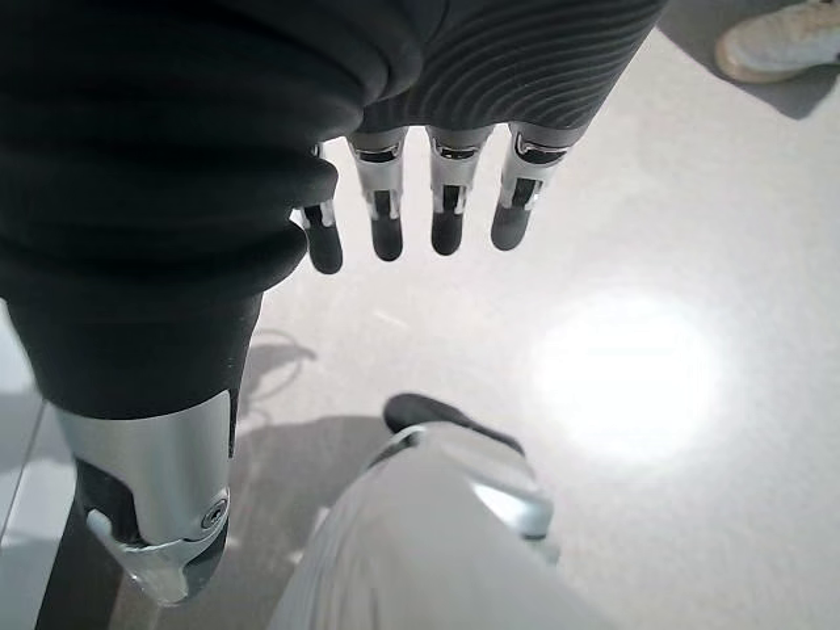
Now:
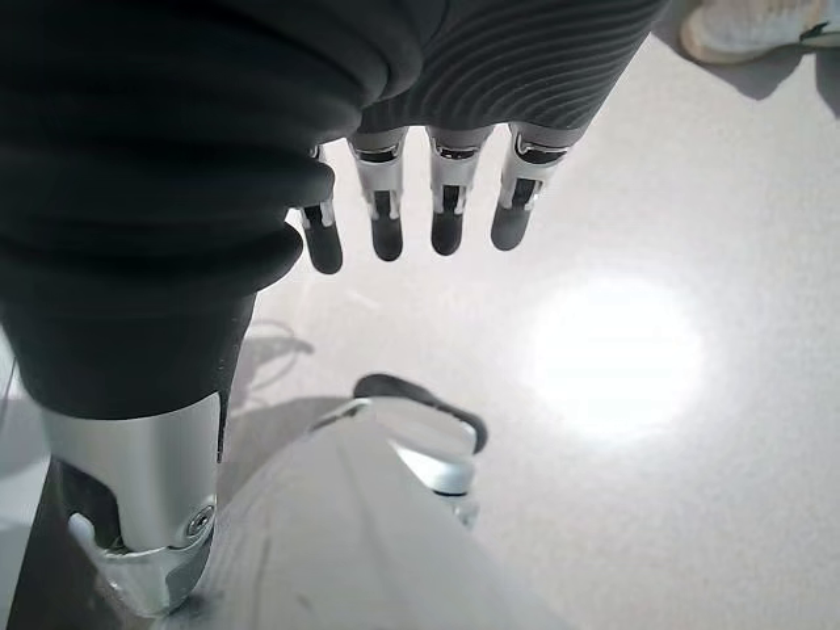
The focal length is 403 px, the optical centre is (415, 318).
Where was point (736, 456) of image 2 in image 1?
[787, 484]
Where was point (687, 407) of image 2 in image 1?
[733, 433]
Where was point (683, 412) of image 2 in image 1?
[729, 438]
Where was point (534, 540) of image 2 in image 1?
[573, 573]
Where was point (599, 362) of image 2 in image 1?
[639, 385]
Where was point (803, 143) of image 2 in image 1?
out of view
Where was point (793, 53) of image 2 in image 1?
[829, 73]
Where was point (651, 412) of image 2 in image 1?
[695, 438]
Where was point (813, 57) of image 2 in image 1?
out of view
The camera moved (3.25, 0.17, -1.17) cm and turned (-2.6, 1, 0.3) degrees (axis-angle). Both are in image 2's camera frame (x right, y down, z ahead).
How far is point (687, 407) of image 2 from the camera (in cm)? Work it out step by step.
Match in image 1: (733, 433)
Lens distortion: small
Corrected for the turn = (733, 433) rotated by (2.6, -1, -0.3) degrees = (719, 410)
Shift in x = 719 - 687 = 32 px
Pixels from centre = 719 - 415 = 304 px
Depth = (focal length * move right - pixels from centre * move ahead) / shift = (403 * 3.25 - 304 * (-1.17)) / 32 = (1309.75 - (-355.68)) / 32 = 1665.43 / 32 = 52.0 cm
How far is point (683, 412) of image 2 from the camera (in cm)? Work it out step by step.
Match in image 1: (729, 438)
Lens distortion: small
Corrected for the turn = (729, 438) rotated by (2.6, -1, -0.3) degrees = (715, 415)
Shift in x = 715 - 683 = 32 px
Pixels from centre = 715 - 415 = 300 px
Depth = (focal length * move right - pixels from centre * move ahead) / shift = (403 * 3.25 - 300 * (-1.17)) / 32 = (1309.75 - (-351)) / 32 = 1660.75 / 32 = 51.9 cm
